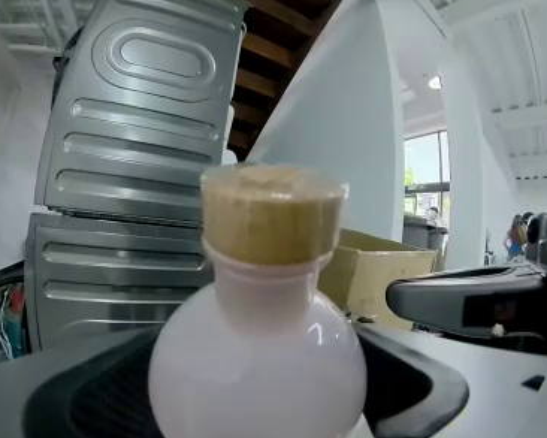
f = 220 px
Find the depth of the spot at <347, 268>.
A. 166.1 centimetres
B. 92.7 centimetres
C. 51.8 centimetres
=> C. 51.8 centimetres
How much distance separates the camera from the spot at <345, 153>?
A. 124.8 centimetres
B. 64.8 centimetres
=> A. 124.8 centimetres
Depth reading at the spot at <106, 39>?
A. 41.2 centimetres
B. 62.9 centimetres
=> A. 41.2 centimetres
